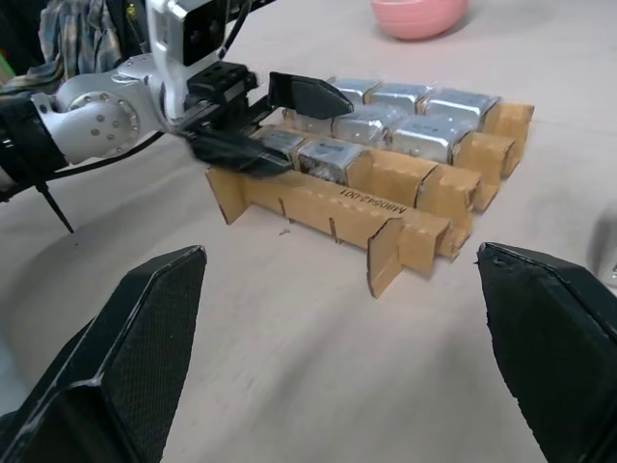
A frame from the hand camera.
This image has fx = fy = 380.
Pixel column 372, row 83 appears at a camera distance of 0.311m.
Pixel column 368, row 375 appears at a camera distance of 0.185m.
Pixel column 534, row 208 appears at a camera distance of 0.243m.
Pixel column 492, row 169 appears at a camera distance of 0.241m.
Pixel column 598, row 230 appears at a camera distance of 0.220m.
Pixel column 172, row 27 appears at a camera distance of 0.230m.
The range from the camera to pixel column 260, row 384 is 0.194m.
